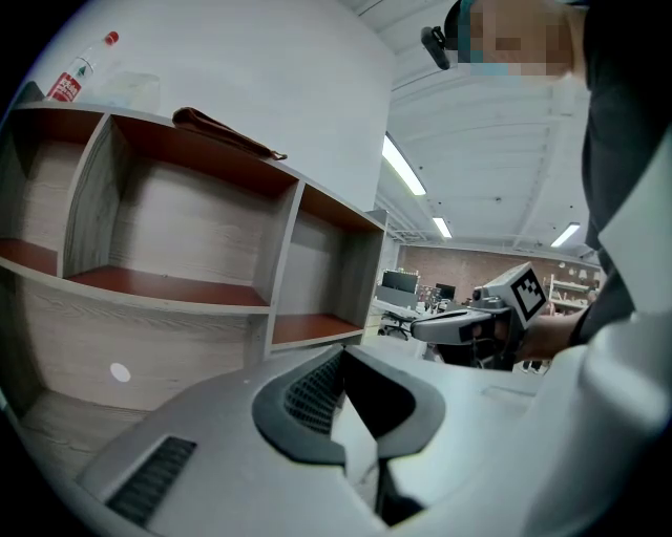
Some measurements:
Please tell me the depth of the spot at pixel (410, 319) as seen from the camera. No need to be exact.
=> About 317 cm.
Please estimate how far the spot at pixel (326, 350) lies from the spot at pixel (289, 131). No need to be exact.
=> About 46 cm.
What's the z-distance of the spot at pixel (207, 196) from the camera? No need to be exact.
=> About 24 cm.
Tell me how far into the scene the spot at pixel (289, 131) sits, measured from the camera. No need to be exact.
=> About 31 cm.
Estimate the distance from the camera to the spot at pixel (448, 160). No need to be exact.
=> About 175 cm.
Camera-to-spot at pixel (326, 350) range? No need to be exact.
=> About 10 cm.
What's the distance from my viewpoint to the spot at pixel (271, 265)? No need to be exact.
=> About 24 cm.
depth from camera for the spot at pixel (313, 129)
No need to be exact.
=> About 35 cm.
